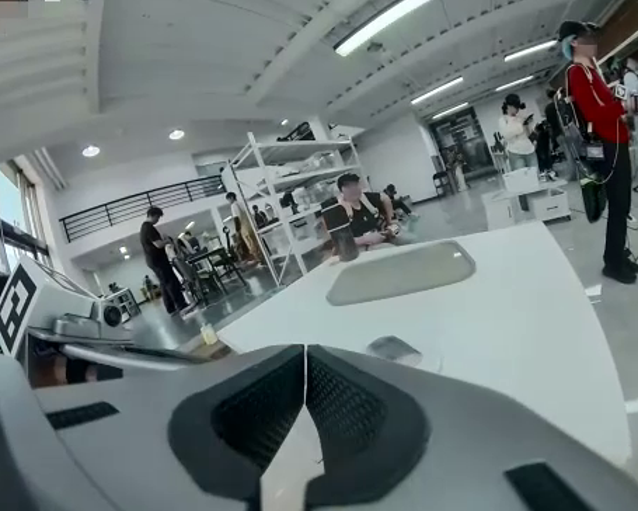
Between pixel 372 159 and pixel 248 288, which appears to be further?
pixel 372 159

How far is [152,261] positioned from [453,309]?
3.749m

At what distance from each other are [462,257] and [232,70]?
115.83 inches

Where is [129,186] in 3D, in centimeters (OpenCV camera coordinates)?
(-619.4, -219.8, 524.7)

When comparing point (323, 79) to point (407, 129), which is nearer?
point (323, 79)

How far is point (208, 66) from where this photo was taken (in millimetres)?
1641

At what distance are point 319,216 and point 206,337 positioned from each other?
180.7cm

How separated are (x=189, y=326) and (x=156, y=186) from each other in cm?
618.1

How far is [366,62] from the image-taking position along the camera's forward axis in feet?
8.535

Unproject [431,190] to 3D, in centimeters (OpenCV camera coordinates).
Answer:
(305.4, -172.8, 523.3)

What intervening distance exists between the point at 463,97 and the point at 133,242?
10.633 metres

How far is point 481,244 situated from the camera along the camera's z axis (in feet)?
1.616

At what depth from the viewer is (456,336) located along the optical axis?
27.4 cm

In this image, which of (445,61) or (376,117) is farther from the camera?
(376,117)

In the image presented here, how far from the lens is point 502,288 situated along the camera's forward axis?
1.024 feet

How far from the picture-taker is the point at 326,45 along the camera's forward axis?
2011 millimetres

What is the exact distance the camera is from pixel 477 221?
275.2 cm

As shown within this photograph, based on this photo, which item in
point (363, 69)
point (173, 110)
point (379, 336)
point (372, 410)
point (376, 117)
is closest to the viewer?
point (372, 410)

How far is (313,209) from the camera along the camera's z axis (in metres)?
2.439

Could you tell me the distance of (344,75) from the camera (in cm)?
282.3

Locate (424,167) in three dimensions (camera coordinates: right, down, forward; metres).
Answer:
(2.867, -2.330, 5.147)

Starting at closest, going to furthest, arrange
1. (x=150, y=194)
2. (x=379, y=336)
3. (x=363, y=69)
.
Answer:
(x=379, y=336)
(x=363, y=69)
(x=150, y=194)

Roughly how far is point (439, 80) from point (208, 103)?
16.147 ft
